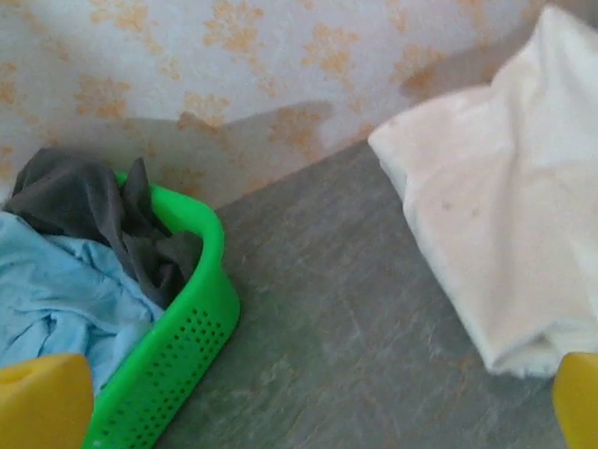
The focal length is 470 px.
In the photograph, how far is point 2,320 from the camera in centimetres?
40.1

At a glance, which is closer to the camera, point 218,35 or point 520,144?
point 520,144

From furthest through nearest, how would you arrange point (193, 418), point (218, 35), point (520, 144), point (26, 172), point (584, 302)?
point (26, 172) > point (218, 35) > point (193, 418) > point (520, 144) > point (584, 302)

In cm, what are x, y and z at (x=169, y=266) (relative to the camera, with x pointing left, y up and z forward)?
(10.2, -3.3, 37.5)

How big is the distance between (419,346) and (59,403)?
0.278m

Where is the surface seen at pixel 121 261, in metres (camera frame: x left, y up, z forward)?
(0.147, -0.031, 0.393)

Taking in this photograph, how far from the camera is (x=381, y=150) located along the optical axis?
388mm

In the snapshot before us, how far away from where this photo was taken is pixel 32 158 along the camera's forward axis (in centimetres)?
45.0

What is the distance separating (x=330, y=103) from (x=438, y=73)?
11.7 cm

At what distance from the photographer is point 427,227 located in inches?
12.15

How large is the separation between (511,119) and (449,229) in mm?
117

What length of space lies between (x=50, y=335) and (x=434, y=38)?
0.431 m

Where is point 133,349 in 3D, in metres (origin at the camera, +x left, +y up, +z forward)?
(0.110, -0.083, 0.319)

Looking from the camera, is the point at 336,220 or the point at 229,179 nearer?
the point at 336,220

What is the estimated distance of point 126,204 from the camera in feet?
1.314

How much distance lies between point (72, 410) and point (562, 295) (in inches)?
9.87

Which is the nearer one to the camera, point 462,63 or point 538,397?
point 538,397

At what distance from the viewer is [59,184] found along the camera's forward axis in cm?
40.4

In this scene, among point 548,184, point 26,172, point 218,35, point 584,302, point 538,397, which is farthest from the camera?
point 26,172

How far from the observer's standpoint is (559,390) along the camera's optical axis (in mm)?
91

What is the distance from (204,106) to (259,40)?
0.086 meters

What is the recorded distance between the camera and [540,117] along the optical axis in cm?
33.4

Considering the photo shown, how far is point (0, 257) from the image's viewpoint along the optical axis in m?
0.403
